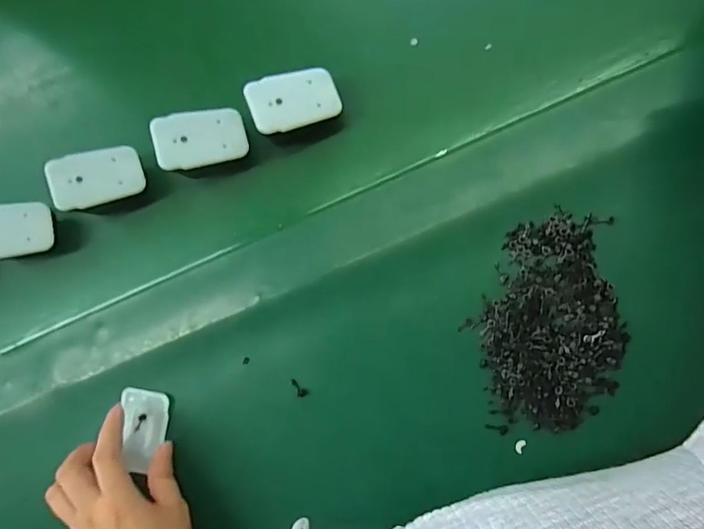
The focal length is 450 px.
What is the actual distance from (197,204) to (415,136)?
0.413 meters

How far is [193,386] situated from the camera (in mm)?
396

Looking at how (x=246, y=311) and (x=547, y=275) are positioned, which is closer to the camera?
(x=547, y=275)

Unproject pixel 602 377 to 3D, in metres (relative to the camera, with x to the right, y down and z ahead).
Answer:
(0.197, 0.089, 0.328)

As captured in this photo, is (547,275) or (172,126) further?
(172,126)

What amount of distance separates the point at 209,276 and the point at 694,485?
372 millimetres

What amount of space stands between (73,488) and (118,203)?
0.745 ft

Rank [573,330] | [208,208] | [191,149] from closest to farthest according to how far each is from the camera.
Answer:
[573,330] → [191,149] → [208,208]

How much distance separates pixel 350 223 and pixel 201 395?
0.193 meters

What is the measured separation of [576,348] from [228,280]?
0.971 ft

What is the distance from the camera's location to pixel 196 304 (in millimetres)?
410

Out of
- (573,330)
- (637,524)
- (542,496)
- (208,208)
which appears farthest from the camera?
(208,208)

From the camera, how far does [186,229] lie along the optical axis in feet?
1.456

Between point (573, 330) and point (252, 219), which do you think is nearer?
point (573, 330)

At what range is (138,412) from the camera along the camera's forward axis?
0.397 m

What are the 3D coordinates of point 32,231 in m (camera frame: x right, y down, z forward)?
(-0.260, -0.025, 0.415)

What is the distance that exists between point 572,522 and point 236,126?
364 millimetres

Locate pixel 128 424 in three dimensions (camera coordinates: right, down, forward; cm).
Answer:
(-18.4, 13.6, 39.5)

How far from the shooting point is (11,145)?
1.621ft

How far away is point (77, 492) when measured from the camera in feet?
1.131

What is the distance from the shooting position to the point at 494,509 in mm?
230

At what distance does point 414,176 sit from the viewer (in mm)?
378

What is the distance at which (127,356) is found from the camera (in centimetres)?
41.2
